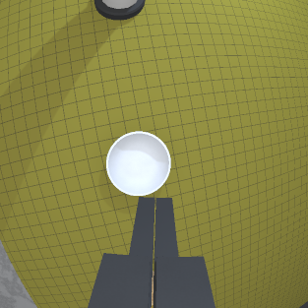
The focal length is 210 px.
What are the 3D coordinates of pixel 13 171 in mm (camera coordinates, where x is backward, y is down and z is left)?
(-300, 28, 239)

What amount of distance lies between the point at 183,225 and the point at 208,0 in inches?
17.28

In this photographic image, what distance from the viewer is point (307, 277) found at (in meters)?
0.47

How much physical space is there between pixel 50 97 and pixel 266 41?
0.44 meters

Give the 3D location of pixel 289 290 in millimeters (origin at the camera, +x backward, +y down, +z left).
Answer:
(-454, 423, -420)

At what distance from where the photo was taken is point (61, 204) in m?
0.32

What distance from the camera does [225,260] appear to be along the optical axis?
1.271 feet

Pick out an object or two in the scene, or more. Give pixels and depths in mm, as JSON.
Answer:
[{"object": "bowl", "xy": [138, 163], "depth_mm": 333}]

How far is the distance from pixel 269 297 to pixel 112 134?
0.60 metres

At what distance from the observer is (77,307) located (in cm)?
34.0

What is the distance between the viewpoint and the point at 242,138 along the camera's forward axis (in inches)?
14.42

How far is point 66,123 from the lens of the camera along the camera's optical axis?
1.018ft

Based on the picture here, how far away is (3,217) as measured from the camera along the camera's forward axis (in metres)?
0.30

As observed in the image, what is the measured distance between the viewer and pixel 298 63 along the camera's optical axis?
380 millimetres
